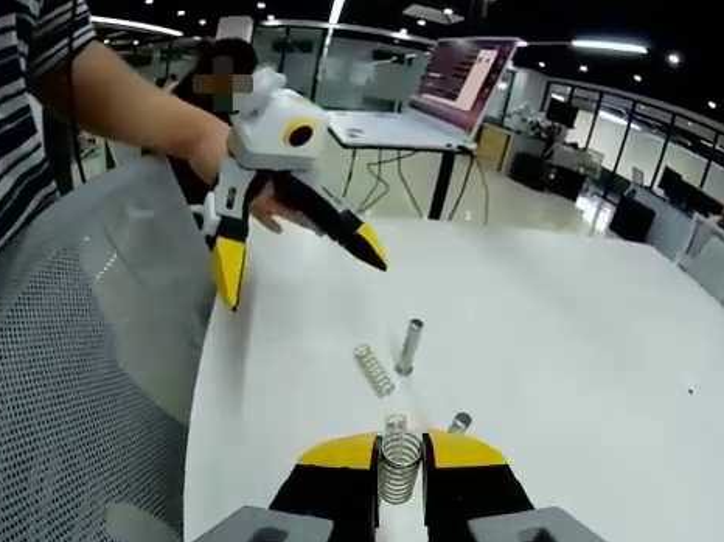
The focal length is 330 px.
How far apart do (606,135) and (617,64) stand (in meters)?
1.382

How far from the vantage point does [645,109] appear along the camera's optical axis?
327.1 centimetres

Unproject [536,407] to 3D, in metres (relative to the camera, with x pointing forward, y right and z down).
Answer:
(0.263, 0.166, 0.130)

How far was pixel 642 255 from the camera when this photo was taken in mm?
714

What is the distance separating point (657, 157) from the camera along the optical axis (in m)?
3.221

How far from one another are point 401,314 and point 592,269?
18.28 inches

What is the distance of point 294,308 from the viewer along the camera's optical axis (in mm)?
358

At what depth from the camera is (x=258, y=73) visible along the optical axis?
23.1 centimetres

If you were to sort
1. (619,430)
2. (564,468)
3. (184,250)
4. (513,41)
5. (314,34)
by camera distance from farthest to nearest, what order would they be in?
(314,34) → (513,41) → (184,250) → (619,430) → (564,468)

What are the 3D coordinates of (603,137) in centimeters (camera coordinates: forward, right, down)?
(413.2, 399.3, -236.7)

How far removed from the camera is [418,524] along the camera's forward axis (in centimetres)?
17.0

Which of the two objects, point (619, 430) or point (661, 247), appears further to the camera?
point (661, 247)

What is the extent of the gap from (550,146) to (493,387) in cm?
524.1

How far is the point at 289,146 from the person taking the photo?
257 mm

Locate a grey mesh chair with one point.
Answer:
(53,390)

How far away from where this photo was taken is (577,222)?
11.579 feet

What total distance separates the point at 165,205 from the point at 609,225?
4990mm

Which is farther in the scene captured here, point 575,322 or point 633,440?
point 575,322
